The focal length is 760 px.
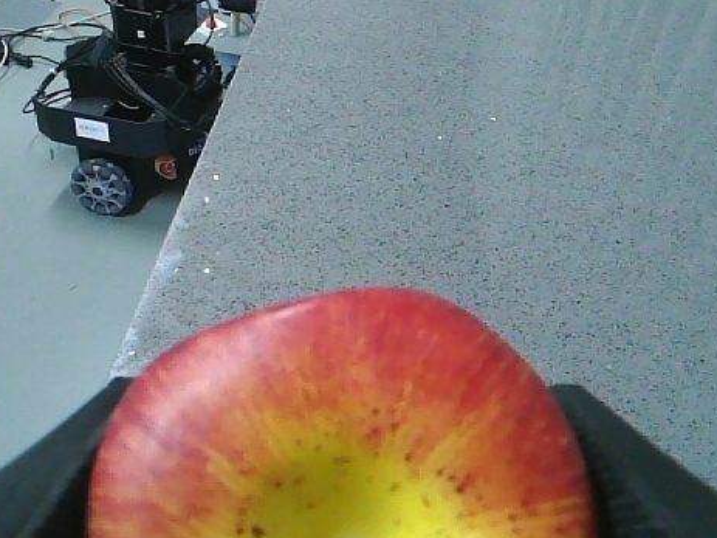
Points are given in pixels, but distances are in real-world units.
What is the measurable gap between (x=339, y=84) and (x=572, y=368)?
413mm

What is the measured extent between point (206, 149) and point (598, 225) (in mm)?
347

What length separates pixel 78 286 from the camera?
174.6cm

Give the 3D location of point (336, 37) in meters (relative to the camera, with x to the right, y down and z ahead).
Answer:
(-0.025, -0.267, 0.876)

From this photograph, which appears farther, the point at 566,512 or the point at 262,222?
the point at 262,222

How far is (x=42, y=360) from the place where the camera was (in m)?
1.576

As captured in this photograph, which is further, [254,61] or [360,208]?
[254,61]

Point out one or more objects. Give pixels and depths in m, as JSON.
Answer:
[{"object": "apple", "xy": [346, 487], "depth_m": 0.088}]

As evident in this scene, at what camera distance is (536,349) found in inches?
20.90

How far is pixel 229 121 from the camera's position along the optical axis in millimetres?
725

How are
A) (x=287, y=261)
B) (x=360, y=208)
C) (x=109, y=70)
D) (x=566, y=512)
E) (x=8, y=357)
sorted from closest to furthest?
(x=566, y=512) → (x=287, y=261) → (x=360, y=208) → (x=8, y=357) → (x=109, y=70)

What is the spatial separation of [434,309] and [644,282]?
0.535 meters

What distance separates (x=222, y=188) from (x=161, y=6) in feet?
4.899

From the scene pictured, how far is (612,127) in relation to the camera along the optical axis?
76.8cm

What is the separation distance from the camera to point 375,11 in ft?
3.077

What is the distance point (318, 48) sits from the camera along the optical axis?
0.853 meters

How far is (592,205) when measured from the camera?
2.186 feet

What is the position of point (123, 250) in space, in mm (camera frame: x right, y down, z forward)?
(-570, -45, 1847)
